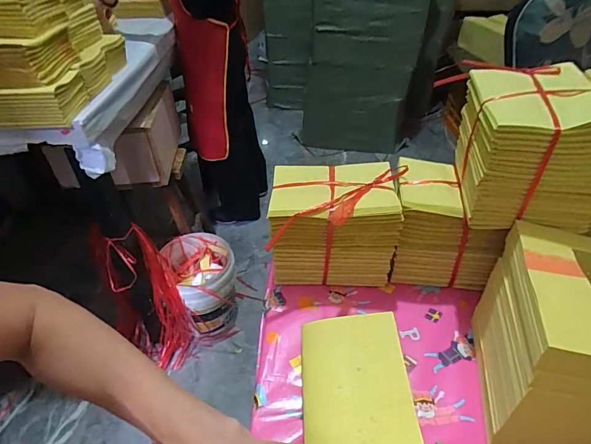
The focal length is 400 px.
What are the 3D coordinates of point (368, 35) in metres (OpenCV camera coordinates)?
(0.309, -0.786, 1.690)

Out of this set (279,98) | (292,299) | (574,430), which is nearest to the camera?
(574,430)

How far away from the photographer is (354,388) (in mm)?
415

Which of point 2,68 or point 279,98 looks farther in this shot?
point 279,98

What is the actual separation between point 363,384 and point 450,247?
0.689 feet

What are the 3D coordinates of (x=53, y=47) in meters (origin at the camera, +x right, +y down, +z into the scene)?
(-0.495, -0.358, 0.821)

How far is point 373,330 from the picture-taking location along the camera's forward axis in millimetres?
460

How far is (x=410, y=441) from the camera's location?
37.0 cm

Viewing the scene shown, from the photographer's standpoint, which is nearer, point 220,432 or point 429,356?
point 220,432

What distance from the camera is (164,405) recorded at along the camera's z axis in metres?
0.34

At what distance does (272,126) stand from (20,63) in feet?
5.38

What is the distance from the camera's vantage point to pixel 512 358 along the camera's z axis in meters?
0.39

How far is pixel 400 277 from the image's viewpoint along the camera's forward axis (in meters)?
0.56

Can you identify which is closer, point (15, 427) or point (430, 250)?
point (430, 250)

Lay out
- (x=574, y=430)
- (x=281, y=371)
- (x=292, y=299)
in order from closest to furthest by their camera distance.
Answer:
(x=574, y=430) → (x=281, y=371) → (x=292, y=299)

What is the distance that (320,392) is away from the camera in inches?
16.25

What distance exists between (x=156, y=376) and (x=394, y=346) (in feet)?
0.81

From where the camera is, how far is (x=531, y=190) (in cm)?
41.5

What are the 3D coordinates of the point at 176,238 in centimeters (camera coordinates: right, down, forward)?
(-40.3, 5.7, 135.3)

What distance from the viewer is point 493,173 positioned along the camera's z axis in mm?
411

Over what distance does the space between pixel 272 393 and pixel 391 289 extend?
0.713 feet

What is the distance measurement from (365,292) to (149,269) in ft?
2.73

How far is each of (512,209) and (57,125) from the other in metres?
0.82
